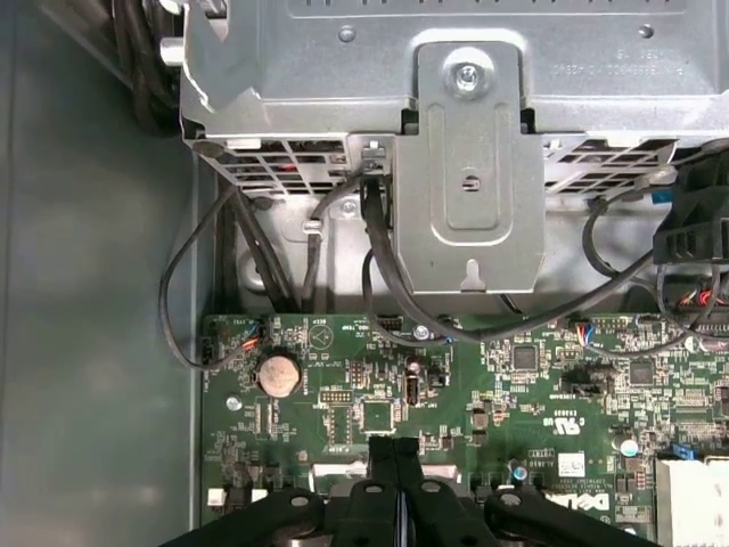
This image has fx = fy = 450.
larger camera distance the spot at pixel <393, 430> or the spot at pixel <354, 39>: the spot at pixel <393, 430>
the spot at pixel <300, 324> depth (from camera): 22.9 cm
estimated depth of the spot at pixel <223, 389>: 22.8 cm
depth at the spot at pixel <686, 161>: 17.9 cm
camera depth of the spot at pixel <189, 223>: 21.6 cm
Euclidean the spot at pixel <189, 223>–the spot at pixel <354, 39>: 11.6 cm
